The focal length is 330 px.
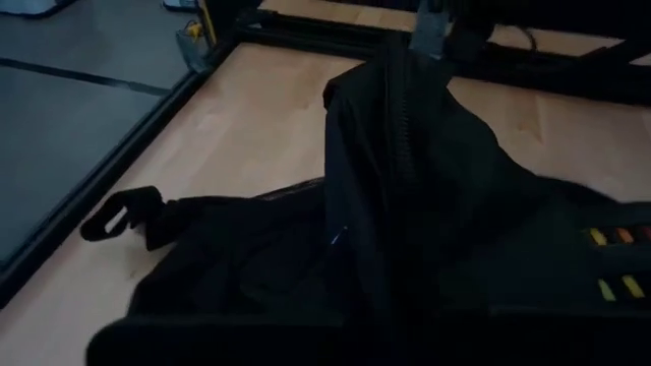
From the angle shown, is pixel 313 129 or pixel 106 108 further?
pixel 106 108

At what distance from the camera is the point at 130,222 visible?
0.322 m

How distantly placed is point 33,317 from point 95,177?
0.153 meters

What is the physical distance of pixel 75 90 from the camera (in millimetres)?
1962

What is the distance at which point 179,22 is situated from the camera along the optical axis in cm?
247.9

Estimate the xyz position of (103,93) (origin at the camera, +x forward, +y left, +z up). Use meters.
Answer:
(1.952, 1.345, 0.560)

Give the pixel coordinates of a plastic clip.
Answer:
[117,215]

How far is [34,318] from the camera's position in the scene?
287mm

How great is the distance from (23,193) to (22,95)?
838 millimetres

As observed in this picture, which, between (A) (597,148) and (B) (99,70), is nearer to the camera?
(A) (597,148)

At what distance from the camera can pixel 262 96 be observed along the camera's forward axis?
481 millimetres

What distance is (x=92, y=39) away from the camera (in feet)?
7.655

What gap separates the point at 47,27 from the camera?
7.946 feet

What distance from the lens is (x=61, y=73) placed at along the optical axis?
6.787 feet

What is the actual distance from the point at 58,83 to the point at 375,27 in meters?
2.286

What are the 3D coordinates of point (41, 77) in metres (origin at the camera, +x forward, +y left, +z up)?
(2.046, 1.801, 0.683)

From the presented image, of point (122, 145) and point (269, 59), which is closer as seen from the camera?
point (122, 145)

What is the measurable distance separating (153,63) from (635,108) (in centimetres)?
241.9
